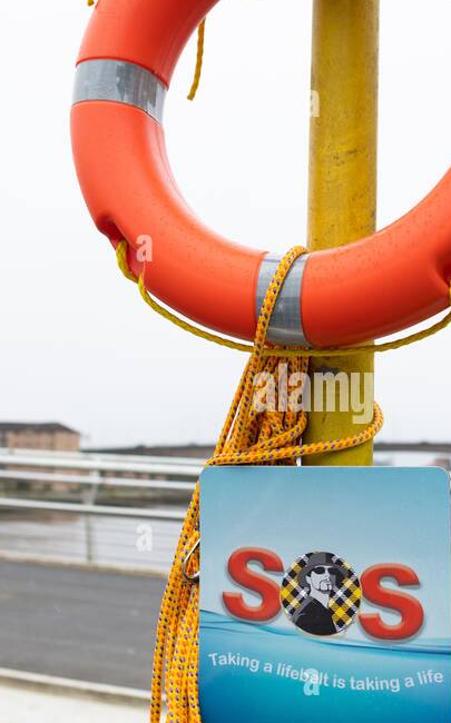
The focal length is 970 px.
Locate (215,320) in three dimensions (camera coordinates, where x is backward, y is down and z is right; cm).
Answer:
(-129, -5, -1)

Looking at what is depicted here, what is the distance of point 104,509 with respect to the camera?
4.54 metres

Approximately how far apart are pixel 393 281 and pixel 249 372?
0.24 m

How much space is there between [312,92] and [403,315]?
0.36 meters

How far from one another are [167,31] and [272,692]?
0.92 metres

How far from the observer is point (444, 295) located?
119cm

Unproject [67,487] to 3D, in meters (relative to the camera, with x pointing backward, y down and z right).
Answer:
(-5.21, 0.68, -0.83)

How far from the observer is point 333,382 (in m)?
1.29

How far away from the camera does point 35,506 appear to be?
4.33 m

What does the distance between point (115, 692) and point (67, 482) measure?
47.3 inches

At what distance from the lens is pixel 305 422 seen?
4.21 ft

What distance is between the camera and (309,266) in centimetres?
123

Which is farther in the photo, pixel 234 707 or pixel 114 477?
pixel 114 477

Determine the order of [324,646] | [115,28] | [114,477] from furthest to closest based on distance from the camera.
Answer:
[114,477] > [115,28] > [324,646]

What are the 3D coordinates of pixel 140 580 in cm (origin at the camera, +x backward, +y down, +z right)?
(-578, 131, -50)

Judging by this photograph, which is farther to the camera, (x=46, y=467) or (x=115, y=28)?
(x=46, y=467)

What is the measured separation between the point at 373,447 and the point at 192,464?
3.02 metres

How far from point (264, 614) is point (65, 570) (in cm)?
511

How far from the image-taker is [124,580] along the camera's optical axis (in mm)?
5778

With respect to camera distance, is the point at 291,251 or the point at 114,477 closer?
the point at 291,251

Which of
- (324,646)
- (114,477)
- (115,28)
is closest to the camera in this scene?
(324,646)

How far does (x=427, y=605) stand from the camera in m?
1.13

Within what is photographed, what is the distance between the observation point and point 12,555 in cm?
641
